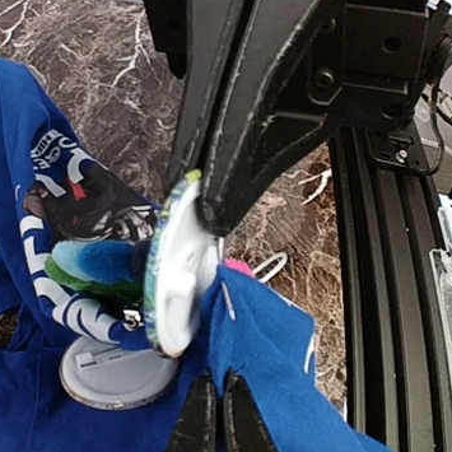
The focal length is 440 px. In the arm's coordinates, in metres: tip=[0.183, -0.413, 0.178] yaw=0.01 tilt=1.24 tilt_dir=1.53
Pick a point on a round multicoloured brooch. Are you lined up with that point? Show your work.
Round multicoloured brooch: pixel (177, 276)
Where the gripper would land if lowered vertically: below the image
Offset right in the image ≈ -0.010 m
Offset up in the image ≈ 0.018 m
Image right, in the arm's axes = (cos(yaw), sin(yaw)) = (cos(0.01), sin(0.01)) = (1.000, 0.010)
Image up, in the arm's axes = (-sin(yaw), cos(yaw)) = (-0.010, 1.000)
Move = offset right × image right + offset up × image up = -0.010 × (1.000, 0.010) + 0.018 × (-0.010, 1.000) = (-0.010, 0.018) m
New position = tip + move = (0.183, -0.413) + (-0.010, 0.018) = (0.173, -0.395) m
Distance to move = √((-0.010)² + 0.018²) = 0.021 m
Lined up (within 0.02 m)? 0.021 ≥ 0.02, so no
